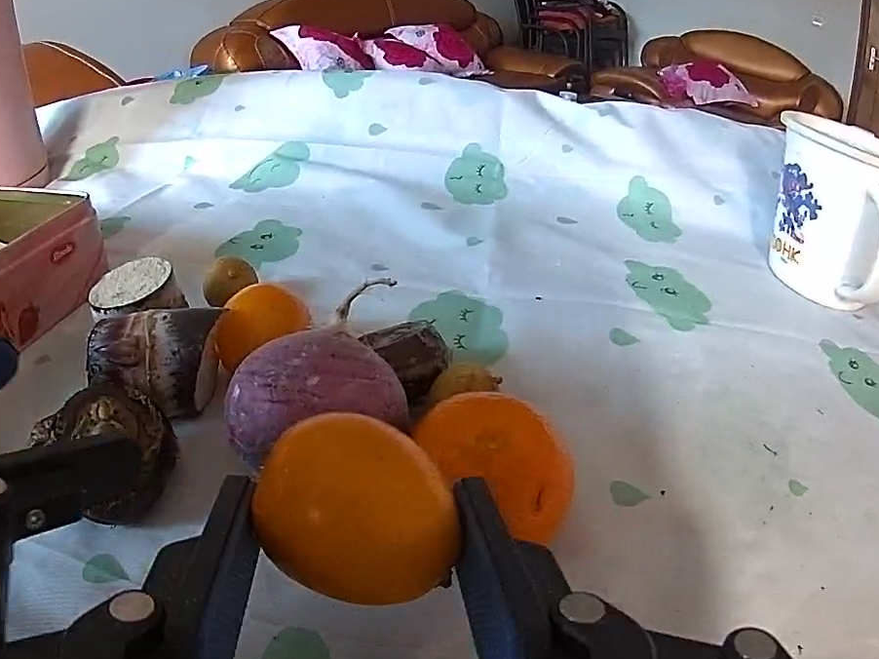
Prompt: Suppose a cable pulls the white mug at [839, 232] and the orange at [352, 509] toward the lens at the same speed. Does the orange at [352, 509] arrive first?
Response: yes

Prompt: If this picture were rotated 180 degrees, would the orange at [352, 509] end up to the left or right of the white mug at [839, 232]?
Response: right

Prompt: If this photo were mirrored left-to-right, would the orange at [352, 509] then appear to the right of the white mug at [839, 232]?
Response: yes

